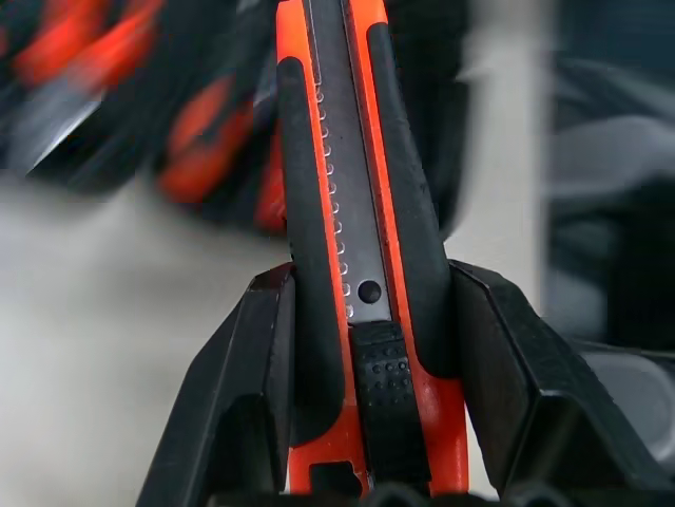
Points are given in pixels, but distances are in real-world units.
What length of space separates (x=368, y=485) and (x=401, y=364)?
2.4 cm

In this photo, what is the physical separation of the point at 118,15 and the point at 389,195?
0.597 feet

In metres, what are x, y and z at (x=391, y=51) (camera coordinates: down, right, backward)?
(-0.056, 0.015, -0.114)

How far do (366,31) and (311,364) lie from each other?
90 mm

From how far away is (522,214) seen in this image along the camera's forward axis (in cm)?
20.9

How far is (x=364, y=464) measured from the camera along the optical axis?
0.081 meters

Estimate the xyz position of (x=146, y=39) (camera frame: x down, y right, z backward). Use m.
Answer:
(-0.101, -0.090, -0.193)

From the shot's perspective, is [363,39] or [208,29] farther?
[208,29]

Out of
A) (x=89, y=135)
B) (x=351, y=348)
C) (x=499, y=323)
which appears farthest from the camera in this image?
(x=89, y=135)

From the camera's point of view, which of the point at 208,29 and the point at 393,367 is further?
the point at 208,29

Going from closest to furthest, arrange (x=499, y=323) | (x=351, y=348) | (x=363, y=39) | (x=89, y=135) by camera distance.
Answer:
(x=499, y=323)
(x=351, y=348)
(x=363, y=39)
(x=89, y=135)

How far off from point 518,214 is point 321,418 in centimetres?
16.5

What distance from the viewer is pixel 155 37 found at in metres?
0.194

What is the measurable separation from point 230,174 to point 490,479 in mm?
150

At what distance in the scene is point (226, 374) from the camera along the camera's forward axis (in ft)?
0.203

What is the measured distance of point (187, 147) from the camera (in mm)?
177

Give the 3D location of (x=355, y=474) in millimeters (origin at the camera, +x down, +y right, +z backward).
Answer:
(43, 4, -81)

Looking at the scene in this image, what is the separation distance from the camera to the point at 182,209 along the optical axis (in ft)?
0.594

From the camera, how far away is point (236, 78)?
19.3 cm

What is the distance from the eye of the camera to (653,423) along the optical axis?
291 mm

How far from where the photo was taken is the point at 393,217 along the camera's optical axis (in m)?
0.097

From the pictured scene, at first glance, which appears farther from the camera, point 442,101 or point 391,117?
point 442,101

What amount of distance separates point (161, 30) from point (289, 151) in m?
0.141
